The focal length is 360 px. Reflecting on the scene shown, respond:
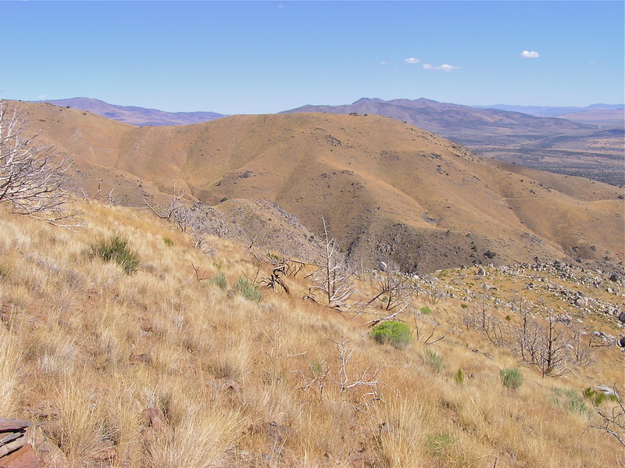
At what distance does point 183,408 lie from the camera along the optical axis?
2.59 metres

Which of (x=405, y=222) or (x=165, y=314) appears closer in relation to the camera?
(x=165, y=314)

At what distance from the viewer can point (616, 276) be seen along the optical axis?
105 feet

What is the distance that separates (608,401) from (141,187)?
60052mm

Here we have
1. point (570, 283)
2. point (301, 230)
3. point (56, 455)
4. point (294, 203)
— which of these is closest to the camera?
point (56, 455)

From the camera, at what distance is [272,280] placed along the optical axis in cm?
869

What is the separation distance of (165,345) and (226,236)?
83.3 feet

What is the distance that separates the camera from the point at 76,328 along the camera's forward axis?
11.3ft

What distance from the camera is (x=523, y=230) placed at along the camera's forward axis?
210ft

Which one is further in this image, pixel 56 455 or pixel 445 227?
pixel 445 227

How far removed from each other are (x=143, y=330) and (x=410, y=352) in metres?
4.55

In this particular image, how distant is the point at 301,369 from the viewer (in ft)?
13.1

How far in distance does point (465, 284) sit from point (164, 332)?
2647 cm

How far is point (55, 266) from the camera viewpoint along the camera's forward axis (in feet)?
15.3

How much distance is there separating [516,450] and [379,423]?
1.29m

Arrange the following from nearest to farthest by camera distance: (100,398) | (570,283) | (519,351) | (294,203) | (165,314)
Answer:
(100,398)
(165,314)
(519,351)
(570,283)
(294,203)

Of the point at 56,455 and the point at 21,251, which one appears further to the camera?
the point at 21,251

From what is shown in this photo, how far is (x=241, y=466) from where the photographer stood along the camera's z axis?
7.45 feet

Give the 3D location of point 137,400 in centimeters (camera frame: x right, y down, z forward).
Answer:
(-125, 119, 261)

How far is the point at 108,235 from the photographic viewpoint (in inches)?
301

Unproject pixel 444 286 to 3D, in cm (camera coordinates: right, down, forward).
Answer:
(962, 380, 2647)

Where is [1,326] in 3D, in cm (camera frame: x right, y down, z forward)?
(-253, 75, 297)

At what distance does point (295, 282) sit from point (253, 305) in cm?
567
